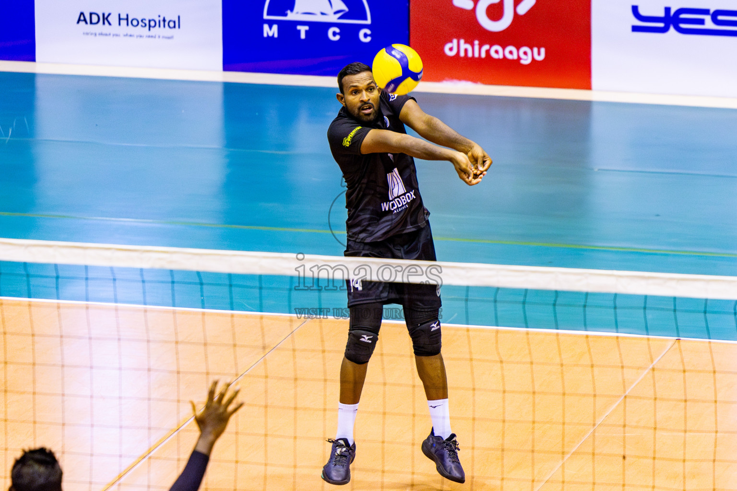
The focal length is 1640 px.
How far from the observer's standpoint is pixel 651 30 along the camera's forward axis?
95.9 feet

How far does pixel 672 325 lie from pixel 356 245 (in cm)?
489

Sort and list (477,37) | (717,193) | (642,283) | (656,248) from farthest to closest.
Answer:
(477,37)
(717,193)
(656,248)
(642,283)

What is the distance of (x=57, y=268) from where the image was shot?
15.5 meters

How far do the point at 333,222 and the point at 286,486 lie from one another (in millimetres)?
9456

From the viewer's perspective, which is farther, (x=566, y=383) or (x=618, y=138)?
(x=618, y=138)

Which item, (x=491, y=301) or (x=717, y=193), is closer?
(x=491, y=301)

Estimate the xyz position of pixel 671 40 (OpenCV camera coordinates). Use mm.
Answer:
(5368, -3640, 29156)

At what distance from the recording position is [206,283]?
14.7 metres

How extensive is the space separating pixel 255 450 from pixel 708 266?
745 cm

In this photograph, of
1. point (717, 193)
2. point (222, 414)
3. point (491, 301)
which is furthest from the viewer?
point (717, 193)

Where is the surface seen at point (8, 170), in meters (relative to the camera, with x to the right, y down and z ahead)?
(-4.67, -0.97, 21.31)

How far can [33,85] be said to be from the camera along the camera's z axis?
100 feet

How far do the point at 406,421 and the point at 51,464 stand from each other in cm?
510

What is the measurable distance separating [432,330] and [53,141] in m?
15.8

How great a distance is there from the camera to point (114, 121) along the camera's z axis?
86.2ft

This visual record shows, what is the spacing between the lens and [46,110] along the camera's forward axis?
27172 mm

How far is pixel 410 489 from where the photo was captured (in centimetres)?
880

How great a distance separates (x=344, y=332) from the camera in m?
12.7

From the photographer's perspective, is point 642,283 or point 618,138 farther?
point 618,138

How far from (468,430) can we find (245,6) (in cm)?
2259

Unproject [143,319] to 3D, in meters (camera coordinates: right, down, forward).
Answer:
(-1.77, 0.58, 12.90)

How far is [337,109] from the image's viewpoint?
1105 inches
